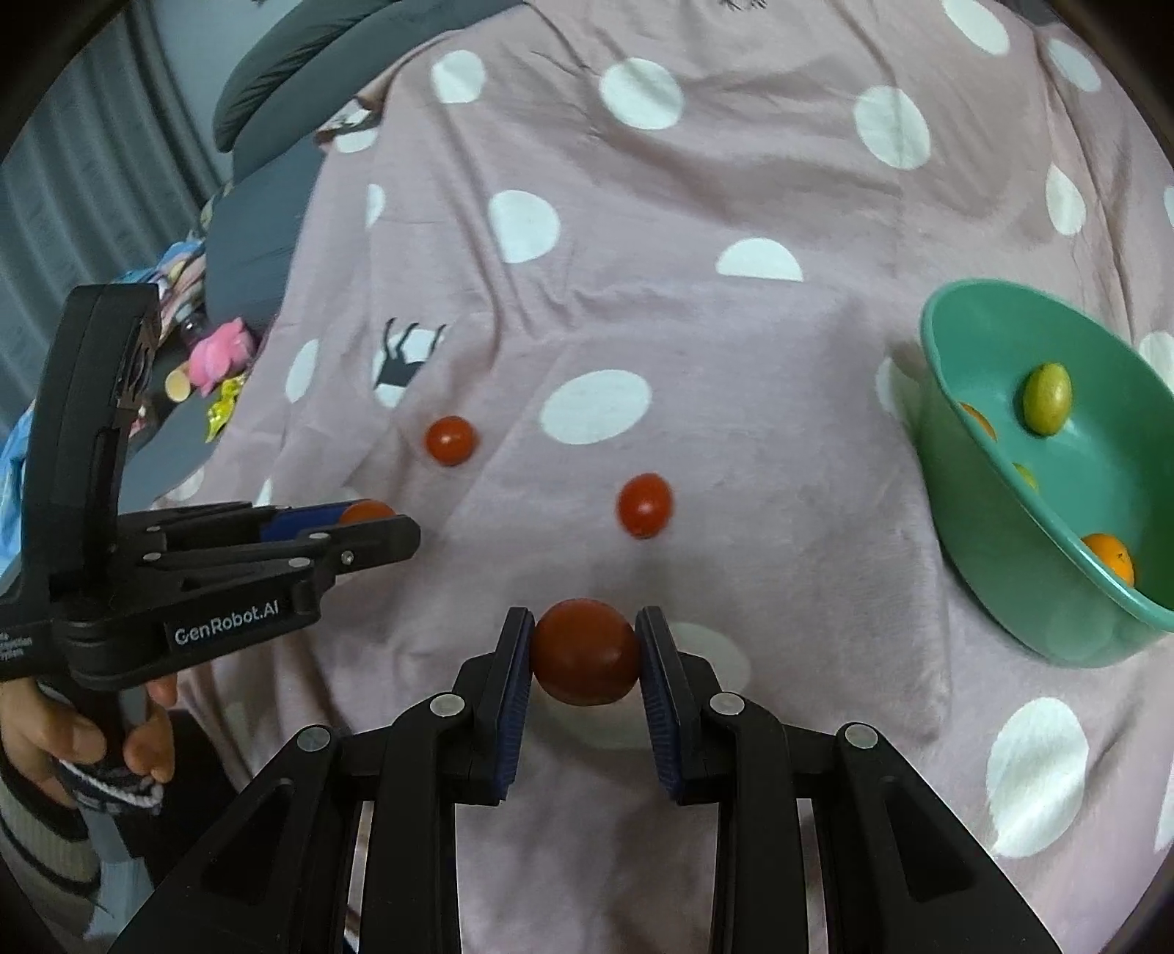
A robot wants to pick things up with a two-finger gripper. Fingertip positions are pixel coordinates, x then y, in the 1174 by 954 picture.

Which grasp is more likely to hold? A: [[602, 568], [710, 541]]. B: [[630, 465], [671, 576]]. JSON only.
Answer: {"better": "B", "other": "misses"}

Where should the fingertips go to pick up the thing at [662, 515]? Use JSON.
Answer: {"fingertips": [[597, 527], [698, 503]]}

